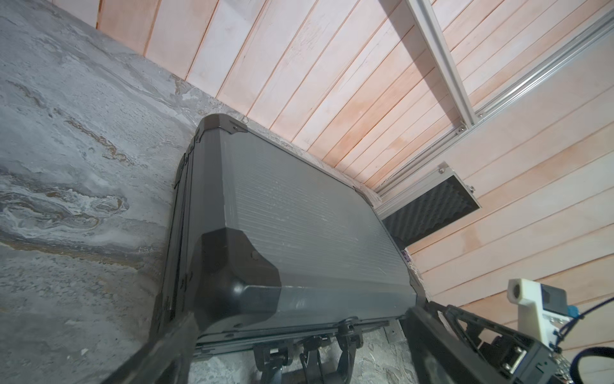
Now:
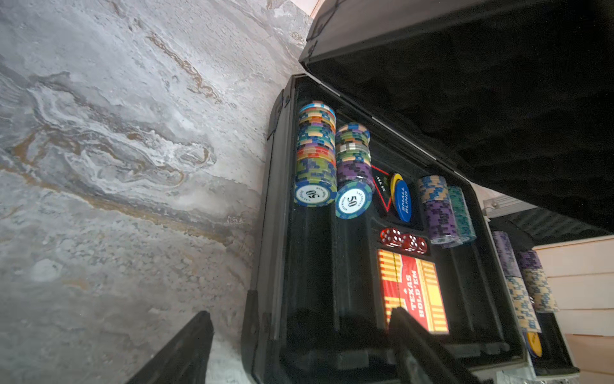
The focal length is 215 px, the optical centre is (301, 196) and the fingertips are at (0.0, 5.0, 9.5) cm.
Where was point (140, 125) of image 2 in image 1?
[59, 186]
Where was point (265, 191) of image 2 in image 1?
[171, 225]
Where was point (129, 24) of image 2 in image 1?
[49, 112]
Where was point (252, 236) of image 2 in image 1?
[161, 260]
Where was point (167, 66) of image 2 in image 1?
[84, 141]
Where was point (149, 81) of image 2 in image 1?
[68, 153]
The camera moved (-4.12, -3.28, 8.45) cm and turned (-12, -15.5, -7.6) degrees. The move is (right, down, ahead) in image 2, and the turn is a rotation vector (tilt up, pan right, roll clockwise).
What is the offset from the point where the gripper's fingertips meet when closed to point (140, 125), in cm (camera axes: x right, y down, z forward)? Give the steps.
Same point in image 1: (59, 186)
Lens distortion: small
With the camera's turn undone = (59, 186) rotated by (12, 15.5, 7.6) degrees = (161, 123)
Disparity in x = 161 − 140 = 21 px
Pixels from centre = 161 − 301 = -140 px
Depth = (focal length × move right − pixels from centre × move ahead) ÷ disparity = (215 × (-4.12) − (-140) × 8.45) ÷ 21 = (-885.8 − (-1183)) ÷ 21 = 297.2 ÷ 21 = 14.2 cm
Right of the camera ≈ -10.7 cm
Down from the camera ≈ -4.4 cm
From the fingertips = (right, down, depth) − fingertips = (-10.7, -4.4, 14.2) − (0.0, 5.0, 9.5) = (-10.7, -9.4, 4.7) cm
Is that point where the fingertips would close? no
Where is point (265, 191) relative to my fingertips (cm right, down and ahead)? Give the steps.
Same point in image 1: (171, 225)
Lens distortion: small, but non-square pixels can throw off triangulation
Depth by eye ≈ 16.7 cm
Right of the camera = (x − centre x) × depth ÷ focal length = (265 − 301) × 16.7 ÷ 215 = -2.8 cm
Down from the camera = (y − centre y) × depth ÷ focal length = (191 − 196) × 16.7 ÷ 215 = -0.4 cm
From the fingertips = (right, down, depth) − fingertips = (-2.8, -0.4, 16.7) − (0.0, 5.0, 9.5) = (-2.8, -5.4, 7.2) cm
Is that point where the fingertips would close? no
